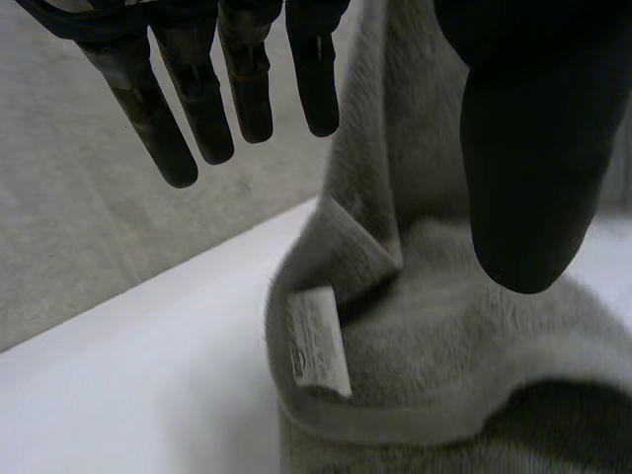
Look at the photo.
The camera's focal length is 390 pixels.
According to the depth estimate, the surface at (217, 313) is 35 cm from the camera.
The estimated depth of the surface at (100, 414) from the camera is 25 cm.
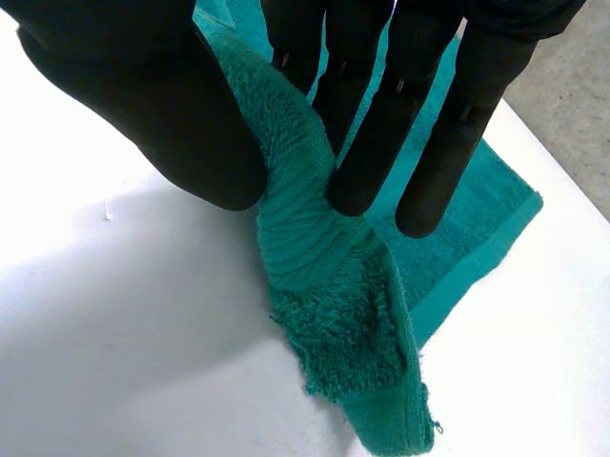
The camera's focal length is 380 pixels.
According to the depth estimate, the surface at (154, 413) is 12 cm from the camera.
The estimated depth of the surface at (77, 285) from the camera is 12 cm.
